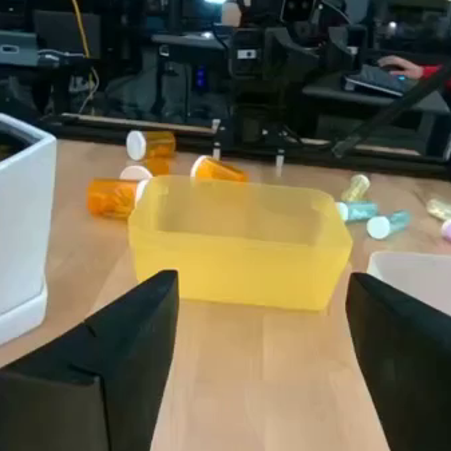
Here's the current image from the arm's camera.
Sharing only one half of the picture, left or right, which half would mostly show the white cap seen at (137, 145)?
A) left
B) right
A
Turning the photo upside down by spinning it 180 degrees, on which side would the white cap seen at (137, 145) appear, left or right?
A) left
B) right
B
